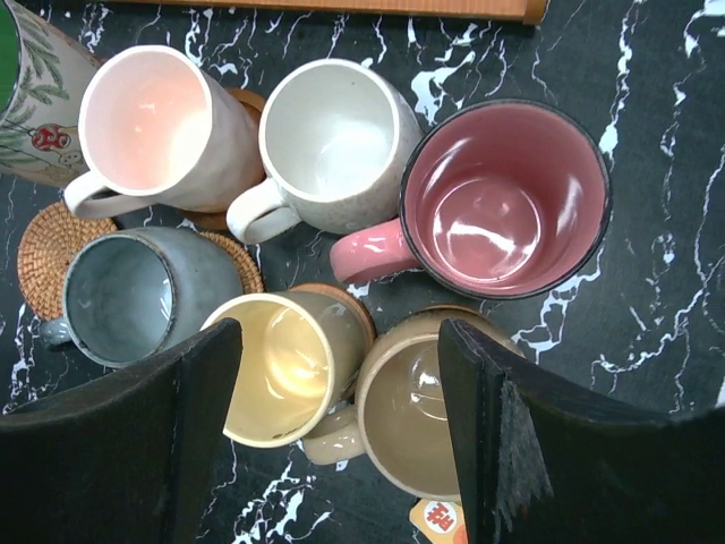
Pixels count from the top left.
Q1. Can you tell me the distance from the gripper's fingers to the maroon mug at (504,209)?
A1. roughly 192 mm

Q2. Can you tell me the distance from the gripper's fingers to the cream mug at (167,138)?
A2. roughly 232 mm

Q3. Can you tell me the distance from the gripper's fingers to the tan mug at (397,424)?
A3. roughly 144 mm

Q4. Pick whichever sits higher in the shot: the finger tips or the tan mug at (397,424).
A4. the finger tips

